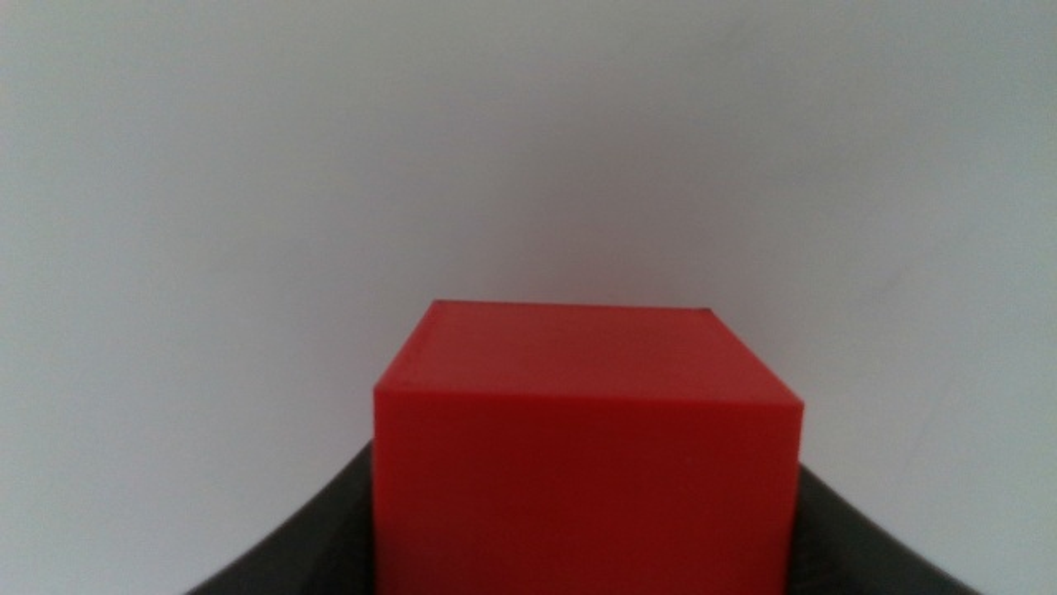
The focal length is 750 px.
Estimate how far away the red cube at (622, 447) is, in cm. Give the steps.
True size ≈ 5.2 cm
Edge pixels: (374, 447), (796, 447)
Apparent size = 796 − 374 = 422 px
Distance = focal length × true size / apparent size = 750 × 5.2 / 422 = 9.2 cm
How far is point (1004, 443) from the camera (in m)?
0.17
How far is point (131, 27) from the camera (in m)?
0.16
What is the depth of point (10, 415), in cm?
18.1
